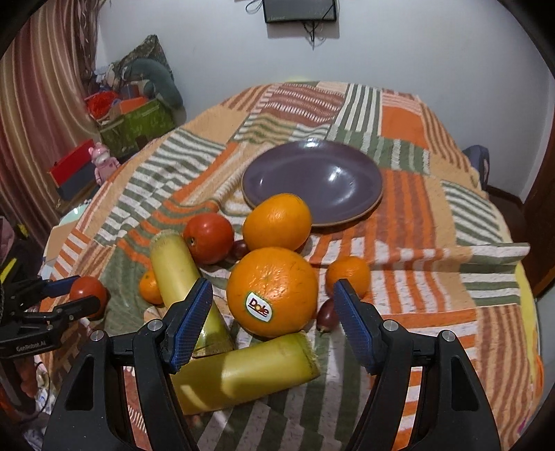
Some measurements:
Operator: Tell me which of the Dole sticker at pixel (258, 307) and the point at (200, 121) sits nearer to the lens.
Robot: The Dole sticker at pixel (258, 307).
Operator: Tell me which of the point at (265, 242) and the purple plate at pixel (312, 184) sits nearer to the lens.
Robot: The point at (265, 242).
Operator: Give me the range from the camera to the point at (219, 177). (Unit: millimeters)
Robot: Roughly 326 millimeters.
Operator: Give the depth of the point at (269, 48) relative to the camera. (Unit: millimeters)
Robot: Roughly 927 millimeters.
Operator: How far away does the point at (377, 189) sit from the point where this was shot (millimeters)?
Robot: Roughly 238 millimeters.
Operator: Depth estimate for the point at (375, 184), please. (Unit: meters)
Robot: Roughly 0.248 meters.
